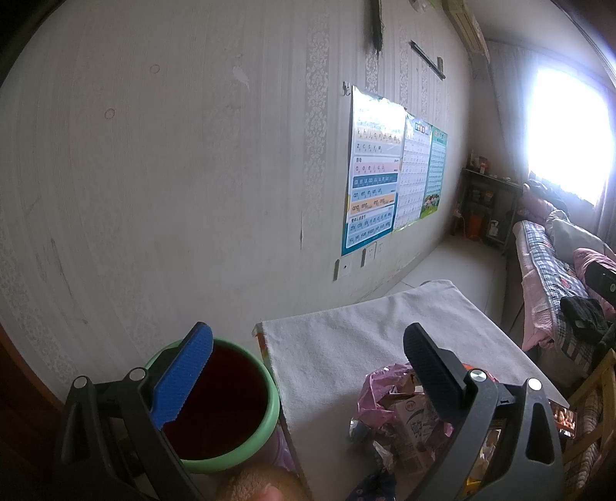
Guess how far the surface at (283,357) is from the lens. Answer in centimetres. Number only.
38.8

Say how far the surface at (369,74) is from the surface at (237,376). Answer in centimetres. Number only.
90.7

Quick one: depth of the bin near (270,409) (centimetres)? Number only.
26.9

